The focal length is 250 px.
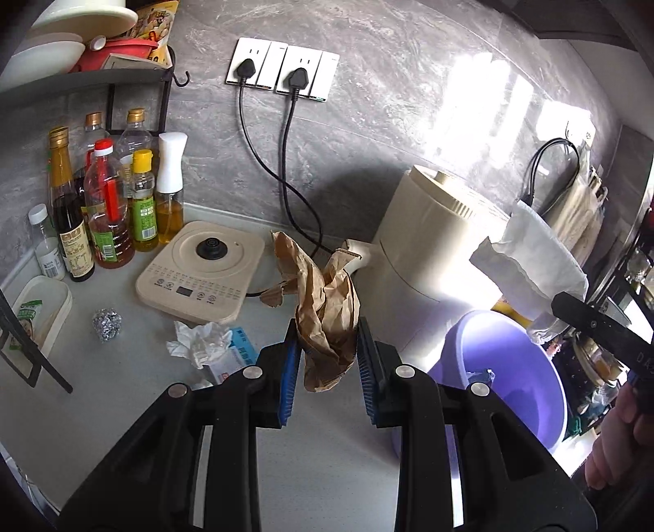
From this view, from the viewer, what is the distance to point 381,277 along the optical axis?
0.348 meters

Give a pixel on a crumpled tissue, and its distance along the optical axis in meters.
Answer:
(200, 342), 0.258 meters

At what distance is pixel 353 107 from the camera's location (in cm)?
36.5

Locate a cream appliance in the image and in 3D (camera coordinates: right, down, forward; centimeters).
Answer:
(433, 242), at (12.4, -2.4, 27.1)

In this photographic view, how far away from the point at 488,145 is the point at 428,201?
289mm

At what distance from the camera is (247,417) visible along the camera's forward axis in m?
0.058

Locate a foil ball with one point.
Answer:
(107, 324)

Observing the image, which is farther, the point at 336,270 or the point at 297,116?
the point at 297,116

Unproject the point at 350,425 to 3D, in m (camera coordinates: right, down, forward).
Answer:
(0.030, 0.204, 0.267)

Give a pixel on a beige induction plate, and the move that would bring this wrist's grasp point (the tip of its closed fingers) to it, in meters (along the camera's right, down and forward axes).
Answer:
[200,272], offset (-0.197, -0.019, 0.231)

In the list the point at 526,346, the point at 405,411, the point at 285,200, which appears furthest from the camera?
the point at 285,200

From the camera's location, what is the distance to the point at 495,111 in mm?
345

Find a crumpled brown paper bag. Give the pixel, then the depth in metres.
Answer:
[323, 311], 0.108 metres

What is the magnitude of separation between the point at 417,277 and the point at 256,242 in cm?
30.3

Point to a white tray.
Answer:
(37, 311)

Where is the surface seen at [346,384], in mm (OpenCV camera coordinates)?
(27, 167, 316)

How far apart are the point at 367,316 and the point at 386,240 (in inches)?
4.64

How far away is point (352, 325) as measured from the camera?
0.113m

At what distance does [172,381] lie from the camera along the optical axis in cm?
24.0

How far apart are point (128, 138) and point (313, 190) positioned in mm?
364

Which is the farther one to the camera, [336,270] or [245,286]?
[245,286]

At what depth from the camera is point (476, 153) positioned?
1.319 feet

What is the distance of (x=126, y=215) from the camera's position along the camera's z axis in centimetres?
31.9
